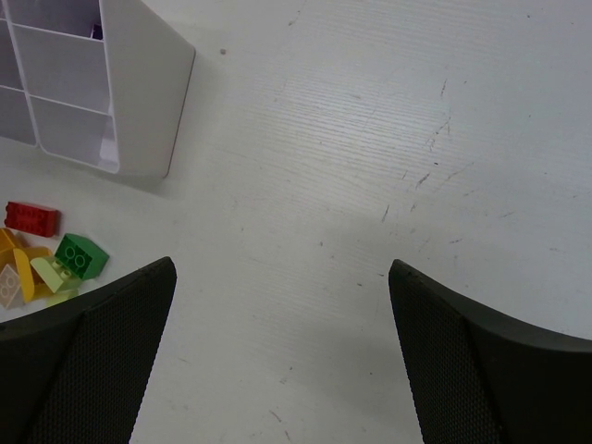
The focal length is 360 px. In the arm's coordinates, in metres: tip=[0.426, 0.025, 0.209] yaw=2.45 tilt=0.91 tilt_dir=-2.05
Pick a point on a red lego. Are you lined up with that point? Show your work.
Red lego: at (28, 217)
Spot straight below the gripper: (345, 243)
Offset right in the picture ≈ -0.364 m
Offset up in the picture ≈ 0.022 m
Picture right, in the arm's axes = (cos(yaw), sin(yaw)) = (cos(2.45), sin(2.45)) = (-0.770, 0.638)
Picture up, in the arm's axes = (-sin(yaw), cos(yaw)) = (-0.638, -0.770)
Move = offset right * picture right + offset up * picture up = -0.364 * (-0.770, 0.638) + 0.022 * (-0.638, -0.770) = (0.266, -0.249) m
Goal = tip + move = (0.426, 0.025) + (0.266, -0.249) = (0.692, -0.224) m
Distance to move = sqrt(0.266^2 + (-0.249)^2) = 0.364 m
Lined up (within 0.02 m)? 0.364 >= 0.02, so no
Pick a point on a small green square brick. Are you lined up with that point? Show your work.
Small green square brick: at (79, 253)
Spot straight below the gripper: (345, 243)
Offset right in the picture ≈ -0.292 m
Offset up in the picture ≈ -0.017 m
Picture right, in the arm's axes = (cos(yaw), sin(yaw)) = (cos(2.45), sin(2.45)) = (-0.770, 0.638)
Picture up, in the arm's axes = (-sin(yaw), cos(yaw)) = (-0.638, -0.770)
Move = offset right * picture right + offset up * picture up = -0.292 * (-0.770, 0.638) + (-0.017) * (-0.638, -0.770) = (0.236, -0.173) m
Goal = tip + move = (0.426, 0.025) + (0.236, -0.173) = (0.662, -0.148) m
Distance to move = sqrt(0.236^2 + (-0.173)^2) = 0.293 m
Lined up (within 0.02 m)? 0.293 >= 0.02, so no
